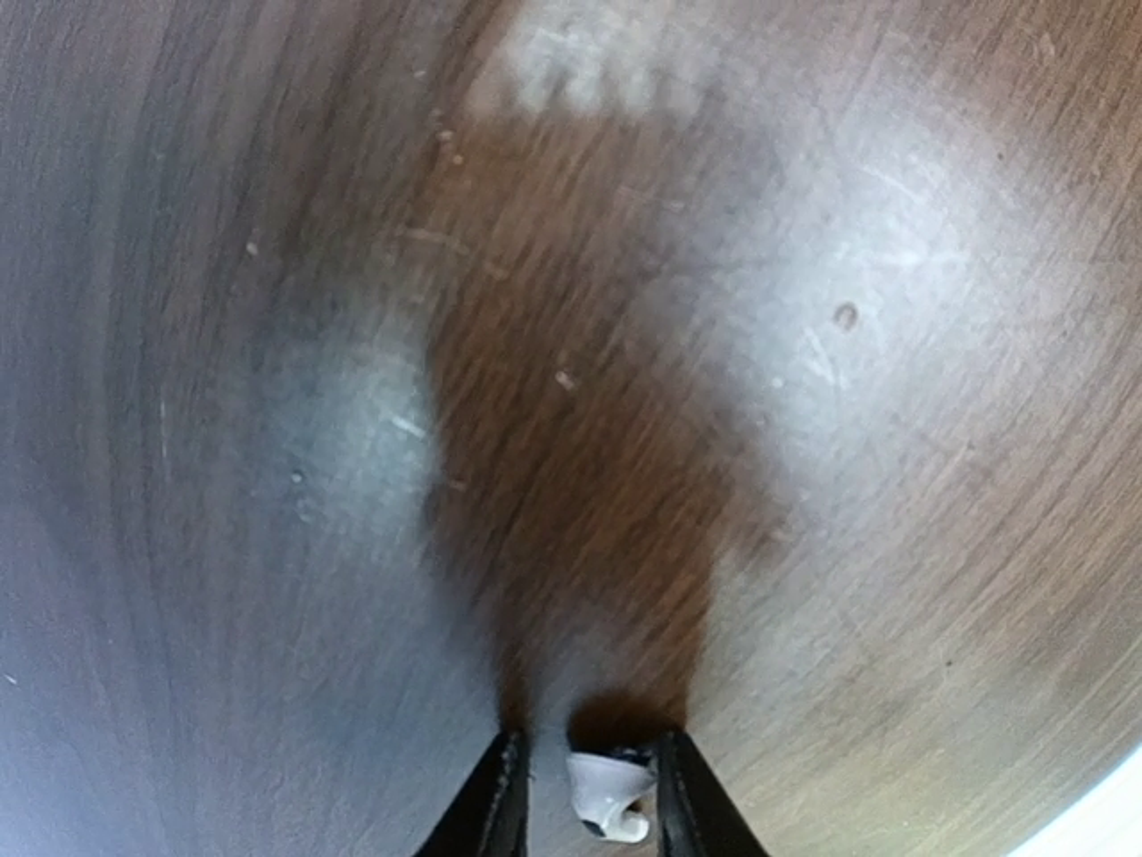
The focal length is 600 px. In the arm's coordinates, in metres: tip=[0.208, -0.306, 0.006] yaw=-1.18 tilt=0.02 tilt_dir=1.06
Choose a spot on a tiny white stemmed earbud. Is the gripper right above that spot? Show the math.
Tiny white stemmed earbud: at (611, 797)
Where the gripper would land: (592, 758)
Offset right in the picture ≈ 0.003 m
Offset up in the picture ≈ -0.003 m
Picture right, in the arm's axes = (cos(yaw), sin(yaw)) = (cos(-1.18), sin(-1.18)) = (0.381, -0.925)
Picture up, in the arm's axes = (-sin(yaw), cos(yaw)) = (0.925, 0.381)
Move = offset right * picture right + offset up * picture up = 0.003 * (0.381, -0.925) + (-0.003) * (0.925, 0.381) = (-0.002, -0.004) m
Goal = tip + move = (0.208, -0.306) + (-0.002, -0.004) = (0.206, -0.310) m
Distance to move = sqrt((-0.002)^2 + (-0.004)^2) = 0.004 m
Lined up (within 0.02 m)? 0.004 < 0.02, so yes
